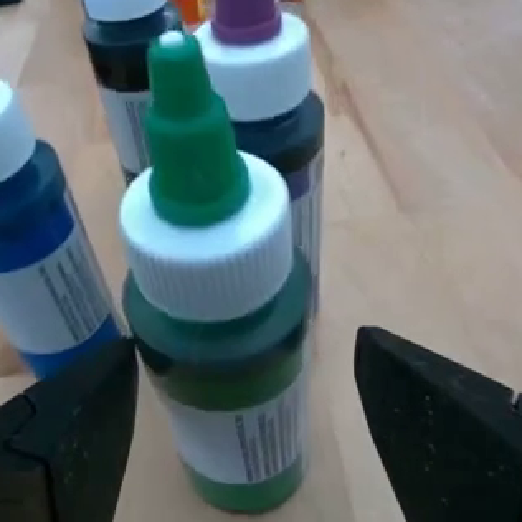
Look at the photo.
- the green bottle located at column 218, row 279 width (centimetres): 3.3
